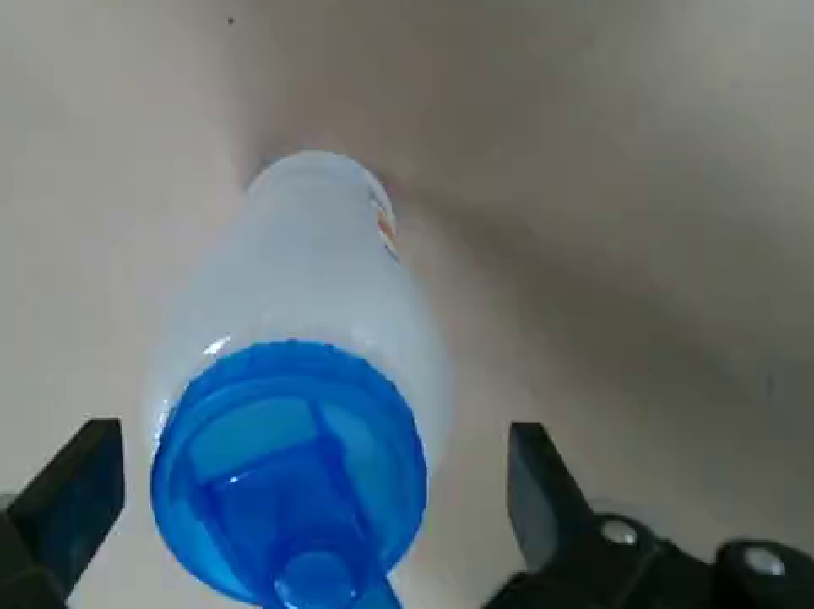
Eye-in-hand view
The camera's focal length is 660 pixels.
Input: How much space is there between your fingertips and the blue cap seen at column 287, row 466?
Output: approx. 2.2 cm
